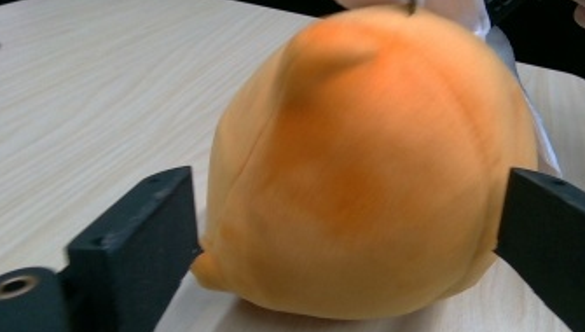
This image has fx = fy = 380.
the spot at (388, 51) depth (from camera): 8.3 cm.
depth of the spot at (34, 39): 36.0 cm.
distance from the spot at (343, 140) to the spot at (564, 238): 5.1 cm.
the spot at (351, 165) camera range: 9.5 cm.
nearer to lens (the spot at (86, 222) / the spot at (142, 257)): The spot at (142, 257).
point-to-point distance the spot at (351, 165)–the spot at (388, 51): 2.9 cm.
